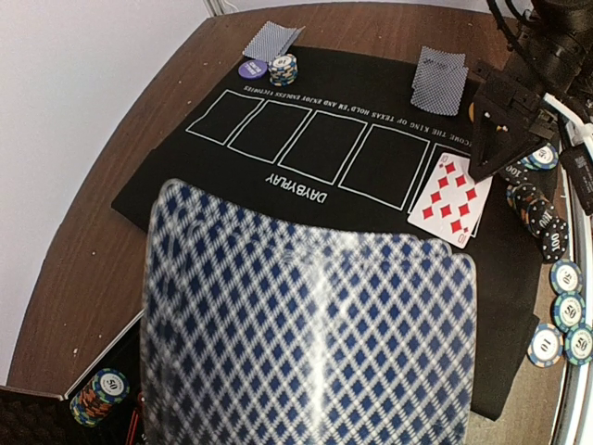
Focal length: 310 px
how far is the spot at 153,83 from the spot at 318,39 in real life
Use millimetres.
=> 337 millimetres.
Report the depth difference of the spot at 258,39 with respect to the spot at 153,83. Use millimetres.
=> -78 millimetres.
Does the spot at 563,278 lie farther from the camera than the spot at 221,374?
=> Yes.
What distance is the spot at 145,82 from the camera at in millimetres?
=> 535 millimetres.
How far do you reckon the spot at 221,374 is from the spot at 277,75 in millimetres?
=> 430 millimetres.
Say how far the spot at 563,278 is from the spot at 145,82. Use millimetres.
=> 741 millimetres.
